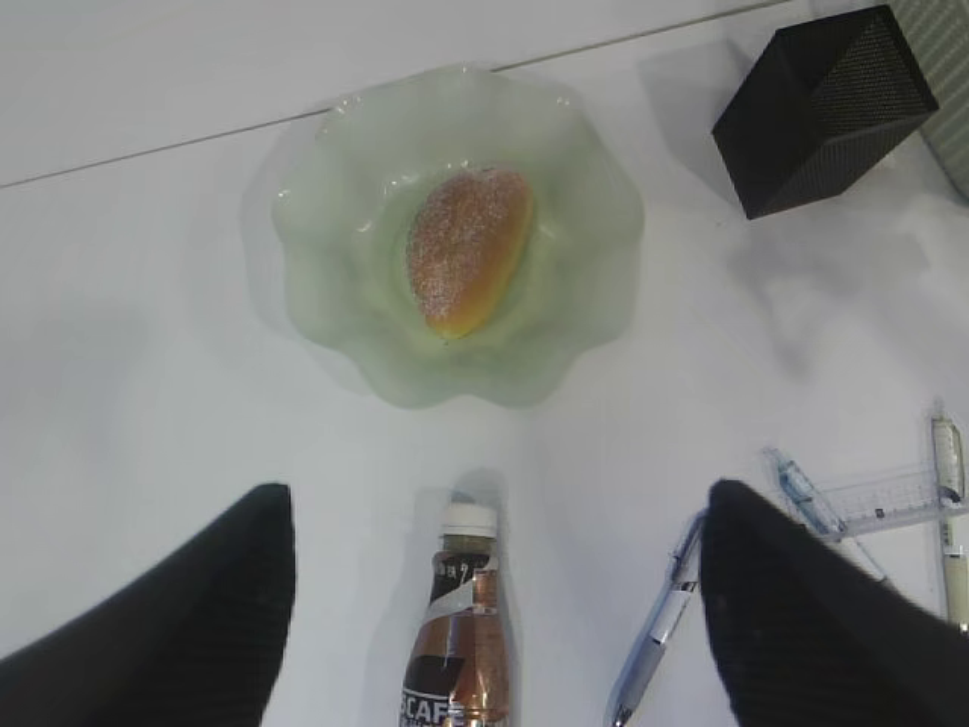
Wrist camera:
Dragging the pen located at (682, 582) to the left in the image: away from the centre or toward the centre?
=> Toward the centre.
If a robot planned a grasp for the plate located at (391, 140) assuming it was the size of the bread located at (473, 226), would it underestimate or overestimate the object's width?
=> Underestimate.
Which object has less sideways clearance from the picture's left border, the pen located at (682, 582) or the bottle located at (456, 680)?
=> The bottle.
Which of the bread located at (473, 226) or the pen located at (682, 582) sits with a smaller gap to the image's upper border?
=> The bread.
